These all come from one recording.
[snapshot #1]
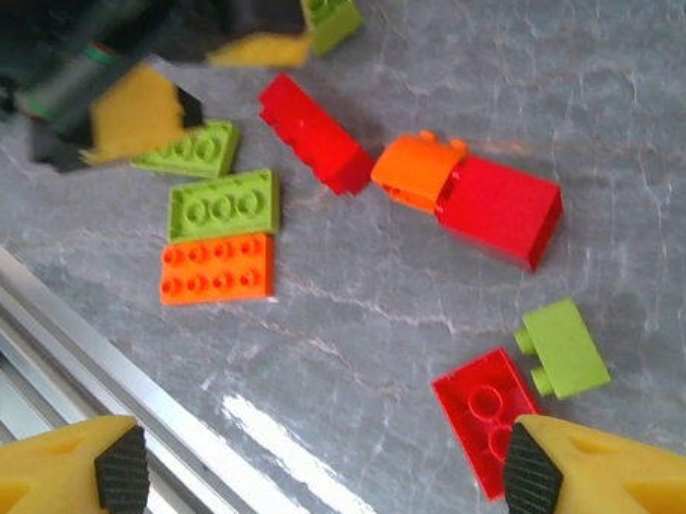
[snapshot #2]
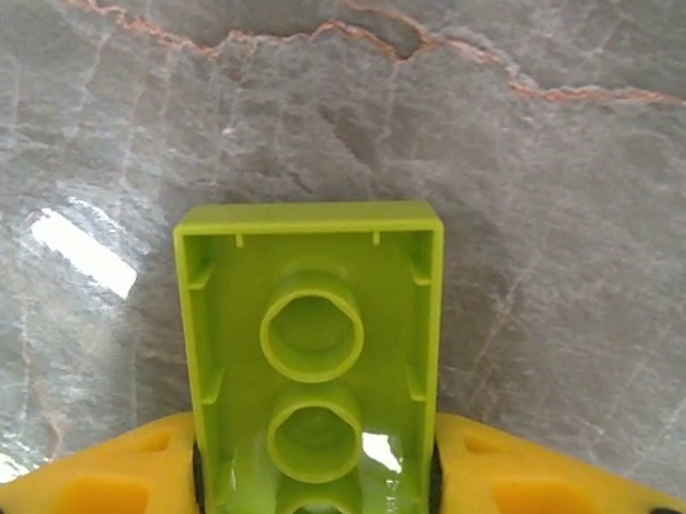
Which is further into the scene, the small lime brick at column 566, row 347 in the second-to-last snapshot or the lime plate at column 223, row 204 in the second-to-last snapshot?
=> The lime plate.
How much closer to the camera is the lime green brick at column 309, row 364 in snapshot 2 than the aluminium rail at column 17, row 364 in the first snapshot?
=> 27.7 cm.
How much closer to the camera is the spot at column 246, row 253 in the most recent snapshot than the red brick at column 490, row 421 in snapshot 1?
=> 15.3 cm.
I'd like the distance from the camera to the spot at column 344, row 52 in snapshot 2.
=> About 7.5 cm.
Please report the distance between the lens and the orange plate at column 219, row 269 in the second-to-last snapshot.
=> About 30.3 cm.
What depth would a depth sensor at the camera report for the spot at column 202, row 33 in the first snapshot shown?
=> About 16.1 cm.
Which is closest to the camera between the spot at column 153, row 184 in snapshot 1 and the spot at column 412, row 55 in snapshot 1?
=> The spot at column 412, row 55 in snapshot 1.
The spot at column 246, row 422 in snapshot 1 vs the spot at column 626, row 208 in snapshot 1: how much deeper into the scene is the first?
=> About 4.5 cm.
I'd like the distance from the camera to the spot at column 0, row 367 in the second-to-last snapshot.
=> About 36.2 cm.
